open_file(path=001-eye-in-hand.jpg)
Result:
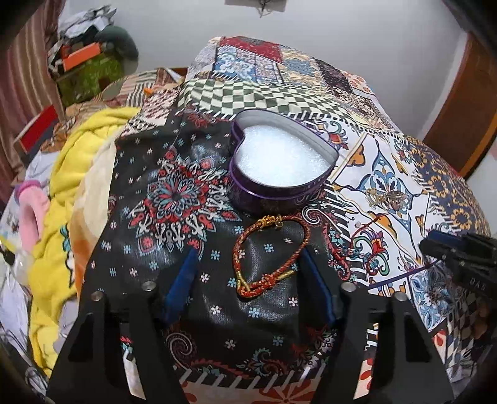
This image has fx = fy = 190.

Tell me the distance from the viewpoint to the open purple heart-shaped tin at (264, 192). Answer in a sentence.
Judging by eye, the open purple heart-shaped tin at (264, 192) is 12.3 centimetres from the camera.
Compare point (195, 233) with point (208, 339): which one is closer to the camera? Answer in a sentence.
Comparing point (195, 233) with point (208, 339), the nearer to the camera is point (208, 339).
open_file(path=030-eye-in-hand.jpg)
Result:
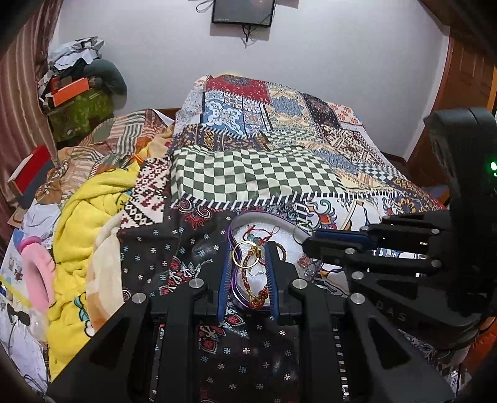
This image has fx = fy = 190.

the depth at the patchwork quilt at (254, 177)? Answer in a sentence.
From the lens, the patchwork quilt at (254, 177) is about 26.3 centimetres away.
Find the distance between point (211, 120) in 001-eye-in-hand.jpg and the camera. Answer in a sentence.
Measured from the camera, point (211, 120) in 001-eye-in-hand.jpg is 19.8 centimetres away.
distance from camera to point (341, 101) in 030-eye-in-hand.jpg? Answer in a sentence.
The camera's distance to point (341, 101) in 030-eye-in-hand.jpg comes out to 135.1 centimetres.
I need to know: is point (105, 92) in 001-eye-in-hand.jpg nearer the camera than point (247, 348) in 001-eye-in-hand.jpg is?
no
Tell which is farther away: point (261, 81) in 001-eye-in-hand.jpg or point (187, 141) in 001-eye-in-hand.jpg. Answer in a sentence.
In terms of distance to the camera, between point (261, 81) in 001-eye-in-hand.jpg and point (187, 141) in 001-eye-in-hand.jpg the larger belongs to point (261, 81) in 001-eye-in-hand.jpg.
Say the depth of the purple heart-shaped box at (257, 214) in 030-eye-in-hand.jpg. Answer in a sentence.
Along the camera's viewing axis, the purple heart-shaped box at (257, 214) in 030-eye-in-hand.jpg is 19.9 centimetres out.
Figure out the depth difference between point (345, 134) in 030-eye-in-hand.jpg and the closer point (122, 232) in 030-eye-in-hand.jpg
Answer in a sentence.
Along the optical axis, point (345, 134) in 030-eye-in-hand.jpg lies beyond point (122, 232) in 030-eye-in-hand.jpg by 43.4 centimetres.
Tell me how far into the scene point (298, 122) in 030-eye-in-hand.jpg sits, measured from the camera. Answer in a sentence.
The depth of point (298, 122) in 030-eye-in-hand.jpg is 59.0 centimetres.
